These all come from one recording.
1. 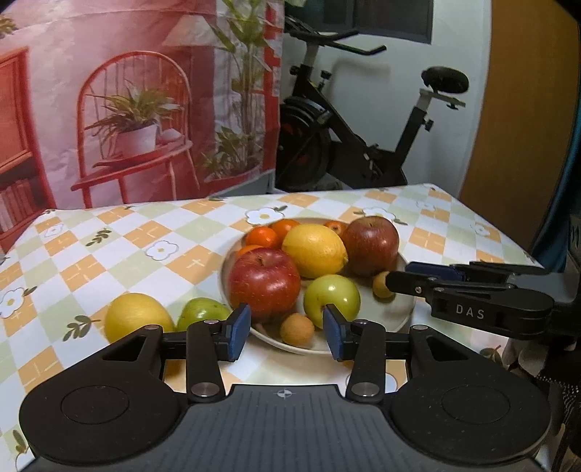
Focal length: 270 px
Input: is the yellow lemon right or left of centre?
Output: left
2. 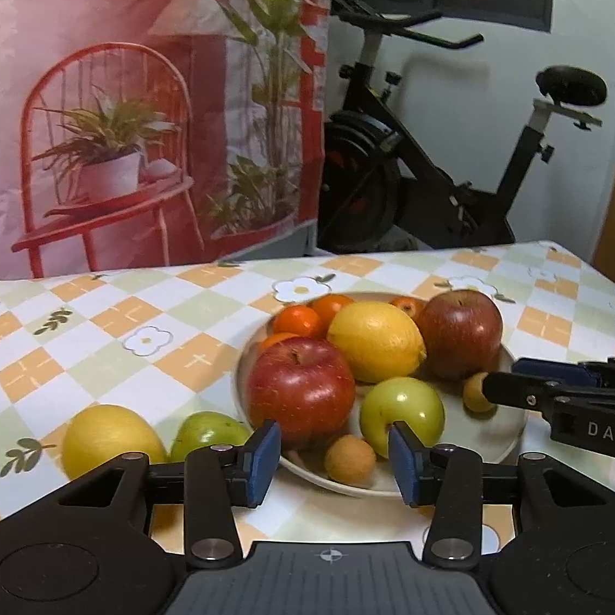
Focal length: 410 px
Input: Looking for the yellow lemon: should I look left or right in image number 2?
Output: left
